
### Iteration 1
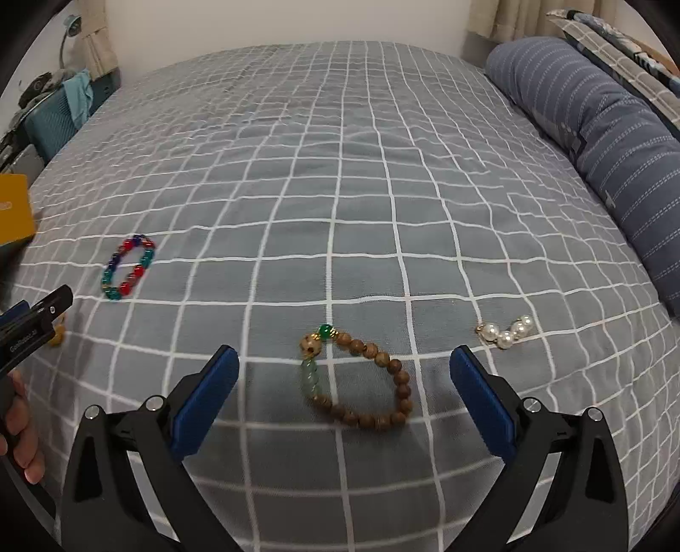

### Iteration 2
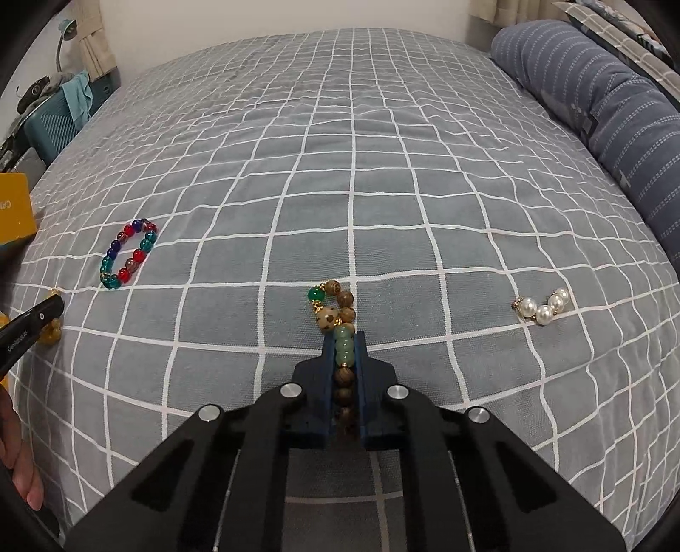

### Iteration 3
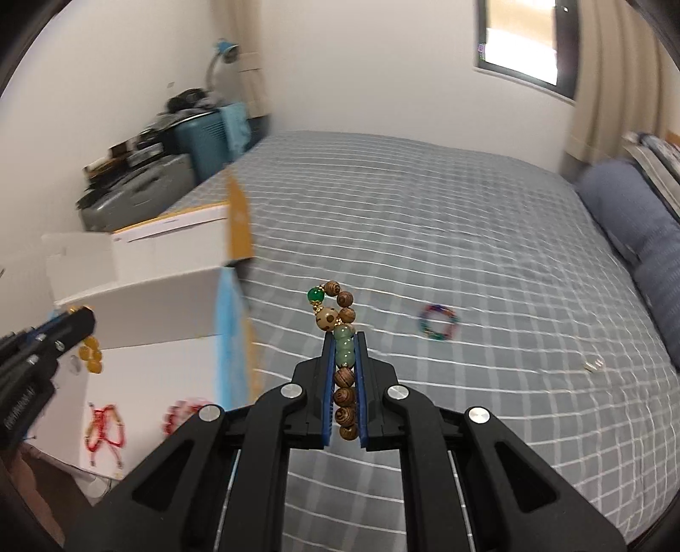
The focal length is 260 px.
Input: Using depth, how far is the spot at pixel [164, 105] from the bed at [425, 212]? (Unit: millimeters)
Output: 1167mm
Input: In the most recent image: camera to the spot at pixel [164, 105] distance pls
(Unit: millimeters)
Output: 751mm
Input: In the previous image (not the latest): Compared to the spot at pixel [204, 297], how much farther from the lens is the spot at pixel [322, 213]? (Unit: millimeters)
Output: 38mm
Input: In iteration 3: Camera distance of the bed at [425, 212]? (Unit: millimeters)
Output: 644mm
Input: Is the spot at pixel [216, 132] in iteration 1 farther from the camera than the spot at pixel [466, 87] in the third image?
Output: No
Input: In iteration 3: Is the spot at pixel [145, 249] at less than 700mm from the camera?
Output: Yes
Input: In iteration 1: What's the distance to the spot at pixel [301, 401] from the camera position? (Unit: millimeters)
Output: 123mm
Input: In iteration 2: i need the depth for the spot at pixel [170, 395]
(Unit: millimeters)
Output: 99mm
